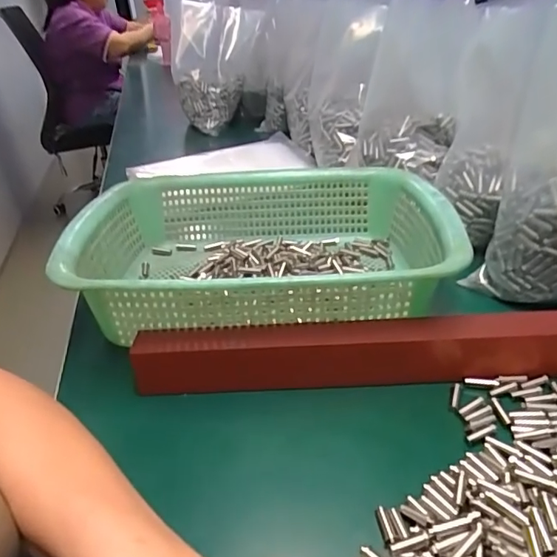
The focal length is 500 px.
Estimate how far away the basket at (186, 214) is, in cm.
42.2
